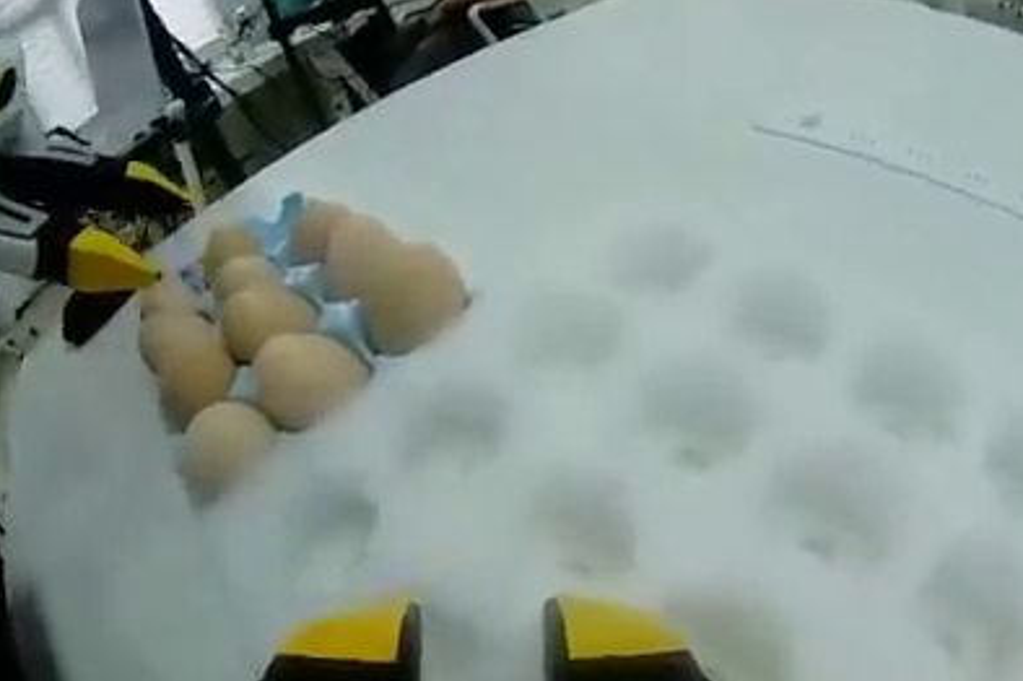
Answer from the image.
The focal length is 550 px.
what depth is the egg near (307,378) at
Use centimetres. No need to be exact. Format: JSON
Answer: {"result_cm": 20}
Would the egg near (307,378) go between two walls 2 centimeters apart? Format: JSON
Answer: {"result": false}
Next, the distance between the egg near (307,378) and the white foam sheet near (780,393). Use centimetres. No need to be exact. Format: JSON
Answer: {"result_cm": 16}
